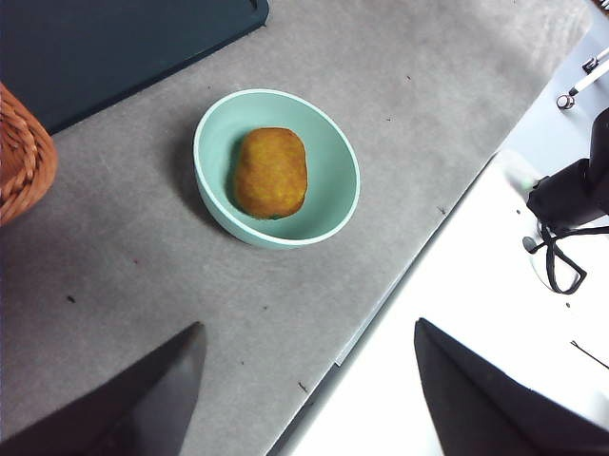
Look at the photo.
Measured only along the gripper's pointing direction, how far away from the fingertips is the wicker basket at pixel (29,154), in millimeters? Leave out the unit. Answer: 117
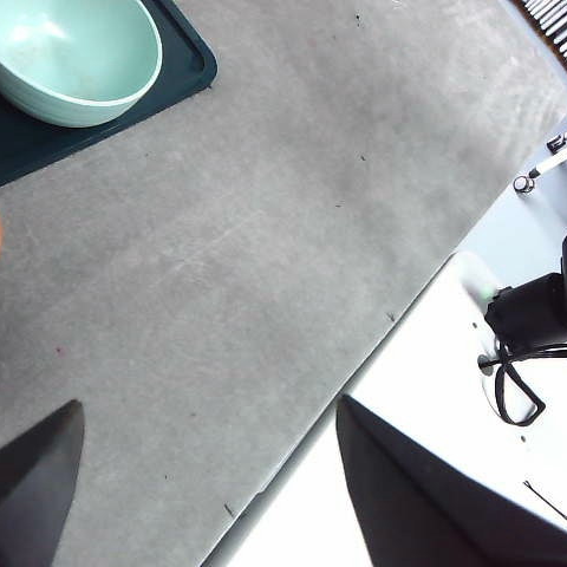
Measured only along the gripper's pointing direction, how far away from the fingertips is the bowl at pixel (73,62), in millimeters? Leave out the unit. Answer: 317
